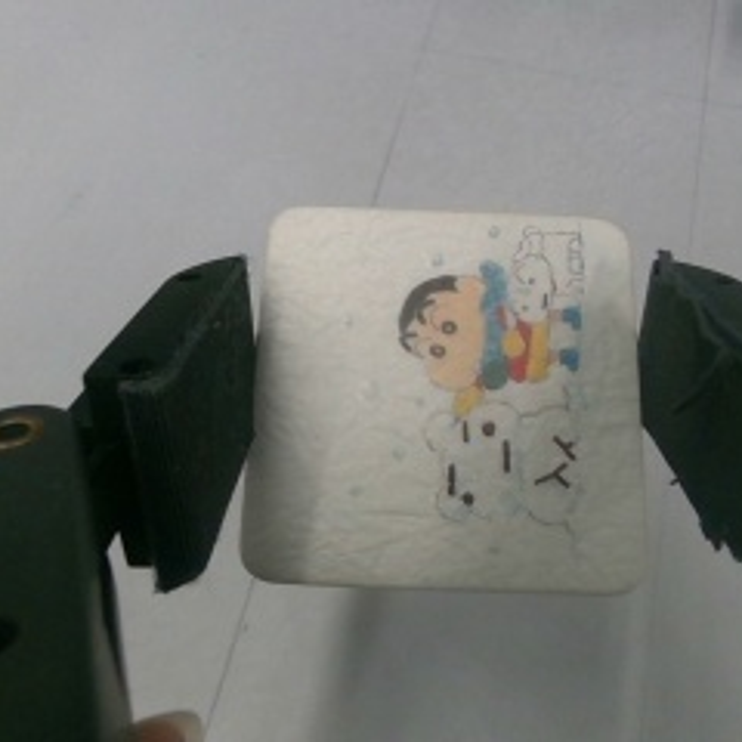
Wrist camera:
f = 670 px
- i wonder if the card is wider than 0.1 metres
A: No
B: Yes
- A: No
- What distance is there between the tile at column 632, row 41 and the card at column 443, row 462?
A: 0.45 metres
B: 0.30 metres
C: 0.20 metres
D: 0.13 metres
- C: 0.20 metres
- For my depth test, please say which of the tile at column 632, row 41 and the card is the farther object.
A: the tile
B: the card
- A: the tile
